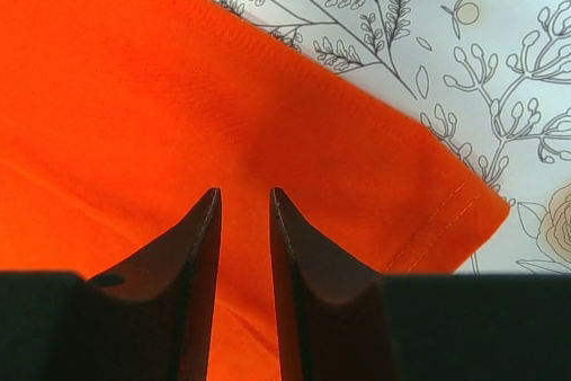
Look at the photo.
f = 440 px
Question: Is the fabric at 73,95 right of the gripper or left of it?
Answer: Hmm, left.

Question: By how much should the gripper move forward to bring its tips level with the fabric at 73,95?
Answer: Around 50 millimetres forward.

